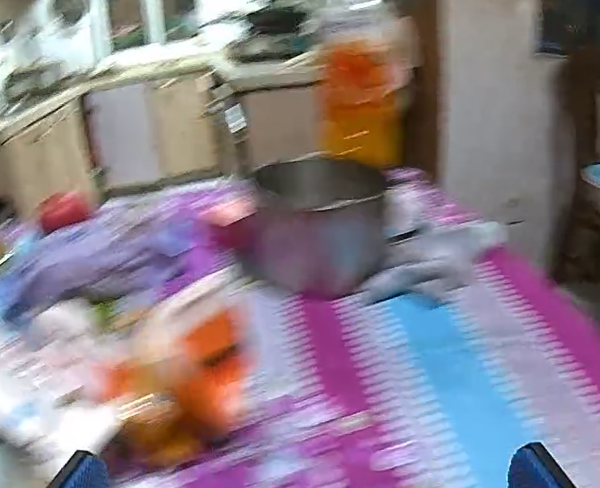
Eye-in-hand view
What's the distance to the point at (304, 77) from the camera position in millimeters? A rough figure will do. Format: JSON
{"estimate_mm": 1534}
Quick one: depth of the point at (179, 44) in millimeters? A rough figure will do. Format: JSON
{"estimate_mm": 3143}
Q: distance between the point at (504, 466) and the point at (304, 77) in millimeters? A rough figure will do. Format: JSON
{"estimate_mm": 1461}
Okay, the point at (31, 60) versus the point at (204, 485): which one's closer to the camera? Format: JSON
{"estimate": "point at (204, 485)"}
93 mm — is the point at (129, 416) closer than that to the camera? Format: JSON
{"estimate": false}
How far off is the point at (392, 340) from whoever took this picture in millimeters? A rough figure will do. Format: JSON
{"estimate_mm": 352}
What's the distance from my viewpoint to the point at (504, 466) in millimeters? A rough figure will do. Format: JSON
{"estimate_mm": 241}
